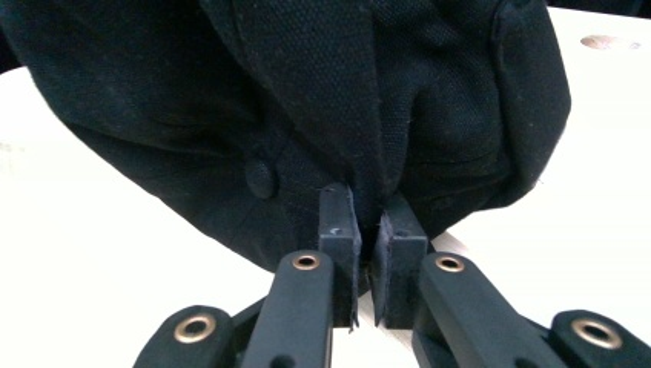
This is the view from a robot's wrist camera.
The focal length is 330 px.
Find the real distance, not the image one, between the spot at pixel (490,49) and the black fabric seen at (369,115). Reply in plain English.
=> Straight-line distance, the spot at pixel (490,49) to the black fabric seen at (369,115): 3.6 centimeters.
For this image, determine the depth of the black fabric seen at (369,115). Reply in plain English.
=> The black fabric seen at (369,115) sits 7.5 centimeters from the camera.
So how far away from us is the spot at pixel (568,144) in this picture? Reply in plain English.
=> The spot at pixel (568,144) has a depth from the camera of 21.8 centimeters.
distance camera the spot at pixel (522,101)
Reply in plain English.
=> From the viewpoint of this photo, the spot at pixel (522,101) is 8.9 centimeters away.
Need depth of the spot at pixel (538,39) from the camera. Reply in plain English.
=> The z-distance from the camera to the spot at pixel (538,39) is 8.5 centimeters.
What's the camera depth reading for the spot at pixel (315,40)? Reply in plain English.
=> The spot at pixel (315,40) is at a depth of 6.6 centimeters.
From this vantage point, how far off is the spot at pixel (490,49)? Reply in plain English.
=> The camera is separated from the spot at pixel (490,49) by 8.2 centimeters.
